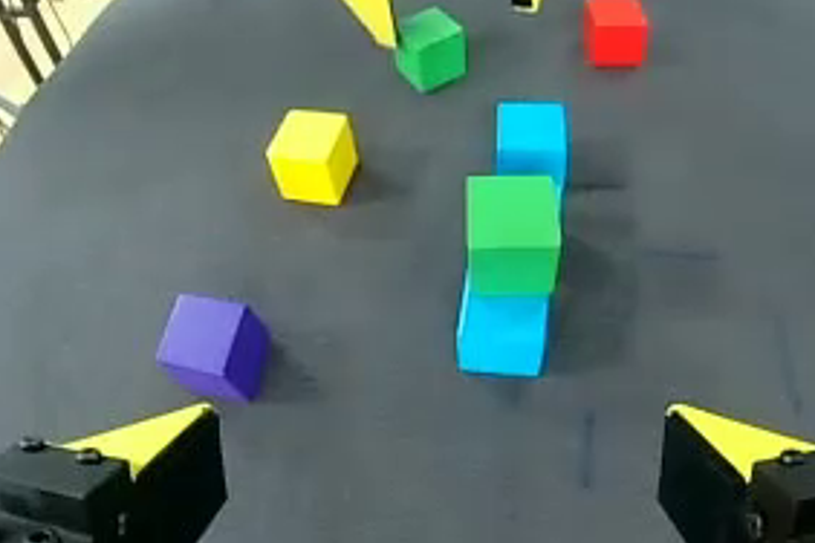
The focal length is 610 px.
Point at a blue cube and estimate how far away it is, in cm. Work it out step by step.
Pixel: (498, 324)
Opposite edges: (458, 324), (544, 335)
Apparent size = sqrt((544 - 458)^2 + (335 - 324)^2) = 87 px
Real size: about 3.0 cm
Depth = focal length * real size / apparent size = 610 * 3.0 / 87 = 21.0 cm
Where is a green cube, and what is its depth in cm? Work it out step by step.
Pixel: (512, 209)
Opposite edges: (512, 177), (512, 296)
Apparent size = 296 - 177 = 119 px
Real size: about 4.0 cm
Depth = focal length * real size / apparent size = 610 * 4.0 / 119 = 20.5 cm
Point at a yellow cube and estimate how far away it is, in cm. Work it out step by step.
Pixel: (313, 157)
Opposite edges: (312, 111), (312, 203)
Apparent size = 203 - 111 = 92 px
Real size: about 4.3 cm
Depth = focal length * real size / apparent size = 610 * 4.3 / 92 = 28.5 cm
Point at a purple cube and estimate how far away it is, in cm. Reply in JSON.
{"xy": [218, 345], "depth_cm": 20.2}
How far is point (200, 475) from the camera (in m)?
0.090
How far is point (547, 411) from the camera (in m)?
0.213
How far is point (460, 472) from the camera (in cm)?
19.9
